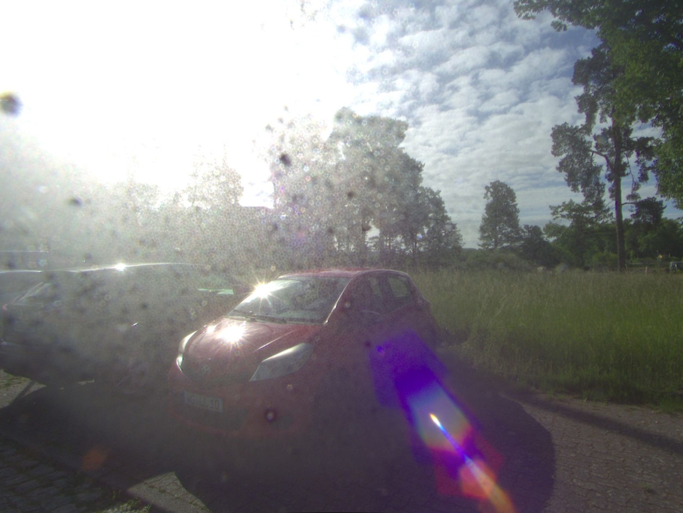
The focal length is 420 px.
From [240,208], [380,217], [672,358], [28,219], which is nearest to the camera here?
[672,358]

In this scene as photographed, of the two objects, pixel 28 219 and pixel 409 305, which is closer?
pixel 409 305

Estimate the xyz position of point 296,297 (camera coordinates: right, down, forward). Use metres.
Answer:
(-0.63, 0.54, 5.73)

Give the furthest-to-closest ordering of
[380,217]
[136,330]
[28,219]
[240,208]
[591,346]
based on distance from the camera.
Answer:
[240,208], [380,217], [28,219], [591,346], [136,330]

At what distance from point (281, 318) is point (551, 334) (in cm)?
431

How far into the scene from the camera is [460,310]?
28.9 feet

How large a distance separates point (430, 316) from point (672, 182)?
945 inches

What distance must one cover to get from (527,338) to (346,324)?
11.5 feet

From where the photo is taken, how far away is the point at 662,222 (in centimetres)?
3469

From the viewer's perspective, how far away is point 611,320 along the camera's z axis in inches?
236

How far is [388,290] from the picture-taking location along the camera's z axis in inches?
196

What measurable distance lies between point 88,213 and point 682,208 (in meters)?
64.1

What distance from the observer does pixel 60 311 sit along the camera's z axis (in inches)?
177

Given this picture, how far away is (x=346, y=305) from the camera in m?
4.16

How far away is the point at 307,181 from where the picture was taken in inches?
1818

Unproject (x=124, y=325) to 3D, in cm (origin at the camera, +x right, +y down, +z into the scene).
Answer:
(-251, 77, 477)

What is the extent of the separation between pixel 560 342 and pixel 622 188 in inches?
1514

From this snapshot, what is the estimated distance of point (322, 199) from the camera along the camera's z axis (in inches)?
2680

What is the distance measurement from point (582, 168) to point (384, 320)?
45.2 m

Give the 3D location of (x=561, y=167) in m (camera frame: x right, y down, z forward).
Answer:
(21.44, -8.26, 41.42)

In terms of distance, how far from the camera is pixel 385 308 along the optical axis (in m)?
4.88

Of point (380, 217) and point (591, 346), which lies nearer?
point (591, 346)

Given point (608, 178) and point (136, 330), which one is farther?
point (608, 178)
